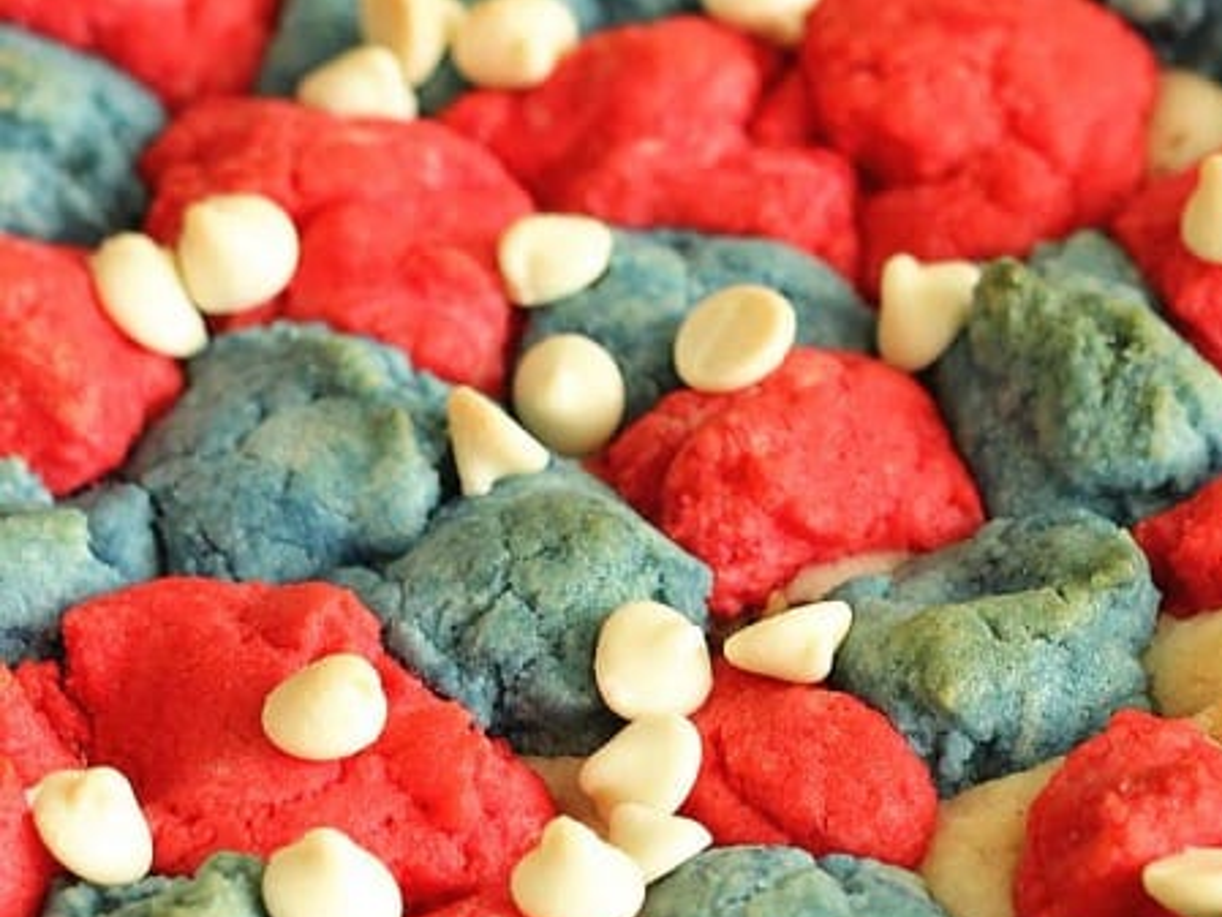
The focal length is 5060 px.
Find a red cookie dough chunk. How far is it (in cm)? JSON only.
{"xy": [254, 793], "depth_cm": 43.4}
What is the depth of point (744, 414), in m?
0.46
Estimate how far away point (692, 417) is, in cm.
46.3
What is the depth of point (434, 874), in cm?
43.3
